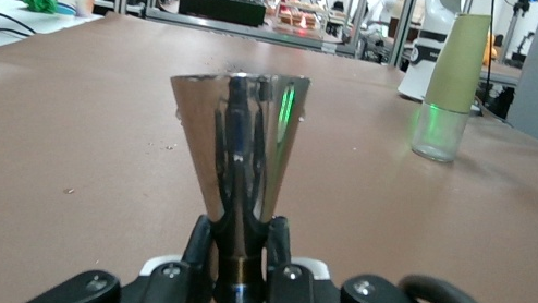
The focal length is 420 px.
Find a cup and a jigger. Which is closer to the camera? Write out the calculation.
Cup: pixel (444, 112), depth ≈ 65.3 cm
Jigger: pixel (239, 118), depth ≈ 12.3 cm
Depths: 12.3 < 65.3
Closer to the camera: jigger
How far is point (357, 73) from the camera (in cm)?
143.6
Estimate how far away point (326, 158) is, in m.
0.584
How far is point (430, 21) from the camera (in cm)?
110.1
